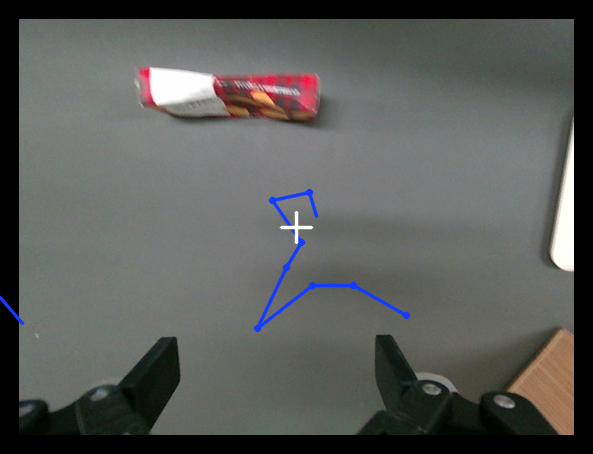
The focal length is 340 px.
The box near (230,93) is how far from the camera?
0.394 m.
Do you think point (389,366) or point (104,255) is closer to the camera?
Point (389,366).
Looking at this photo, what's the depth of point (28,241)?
0.542 m.
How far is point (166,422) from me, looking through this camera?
0.631 m.
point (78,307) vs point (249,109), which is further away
Point (78,307).
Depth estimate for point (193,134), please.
0.502 m.
